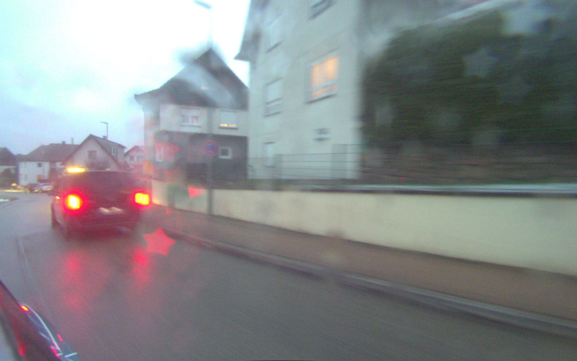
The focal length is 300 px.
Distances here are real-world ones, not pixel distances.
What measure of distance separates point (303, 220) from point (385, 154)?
120 inches

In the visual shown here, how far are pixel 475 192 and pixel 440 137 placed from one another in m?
2.39

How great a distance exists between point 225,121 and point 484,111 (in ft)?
69.4

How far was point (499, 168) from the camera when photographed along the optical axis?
254 inches

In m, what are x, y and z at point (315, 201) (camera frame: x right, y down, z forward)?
(0.79, 0.55, 7.68)

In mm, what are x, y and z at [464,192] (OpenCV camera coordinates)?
(3182, 222, 5291)

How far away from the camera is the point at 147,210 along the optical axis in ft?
26.0

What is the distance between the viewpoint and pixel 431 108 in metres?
7.22

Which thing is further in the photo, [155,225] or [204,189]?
[204,189]

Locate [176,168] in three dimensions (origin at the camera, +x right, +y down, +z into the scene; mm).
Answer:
(-5918, -581, 16450)

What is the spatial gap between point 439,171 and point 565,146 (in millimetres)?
2313

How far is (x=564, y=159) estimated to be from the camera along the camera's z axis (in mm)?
5761

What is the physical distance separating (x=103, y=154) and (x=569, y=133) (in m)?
58.6

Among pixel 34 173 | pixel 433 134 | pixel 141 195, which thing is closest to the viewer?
pixel 433 134

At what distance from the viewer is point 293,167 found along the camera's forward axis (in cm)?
1234

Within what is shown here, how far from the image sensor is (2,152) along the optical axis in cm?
7791

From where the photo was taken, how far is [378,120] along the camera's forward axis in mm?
8552

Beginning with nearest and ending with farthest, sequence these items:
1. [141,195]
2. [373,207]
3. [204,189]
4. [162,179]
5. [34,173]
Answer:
[373,207] < [141,195] < [204,189] < [162,179] < [34,173]

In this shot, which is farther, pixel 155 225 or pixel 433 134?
pixel 155 225

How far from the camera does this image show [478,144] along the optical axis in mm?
6865

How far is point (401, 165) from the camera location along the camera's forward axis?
809cm

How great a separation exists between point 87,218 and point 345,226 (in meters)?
6.07

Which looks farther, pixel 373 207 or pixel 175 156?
pixel 175 156
